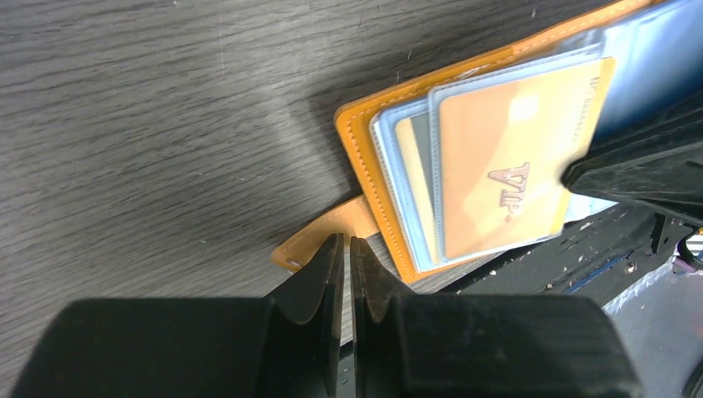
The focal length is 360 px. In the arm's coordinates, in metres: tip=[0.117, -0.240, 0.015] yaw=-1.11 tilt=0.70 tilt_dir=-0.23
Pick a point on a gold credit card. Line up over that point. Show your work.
Gold credit card: at (516, 124)
Where the gripper would land: (338, 239)
Gap right in the image ~ 0.042 m
Gap up in the image ~ 0.052 m
Image right, in the arm's axes = (cos(yaw), sin(yaw)) = (cos(-1.11), sin(-1.11)) = (0.445, -0.896)
Image up, in the arm's axes = (-sin(yaw), cos(yaw)) = (0.896, 0.445)
Move = gap right * image right + gap up * image up = 0.042 * (0.445, -0.896) + 0.052 * (0.896, 0.445) = (0.065, -0.014) m
Goal = tip + move = (0.117, -0.240) + (0.065, -0.014) = (0.182, -0.254) m
Distance to move = sqrt(0.065**2 + (-0.014)**2) = 0.066 m
Lined up to begin with (within 0.02 m)? 0.066 >= 0.02, so no
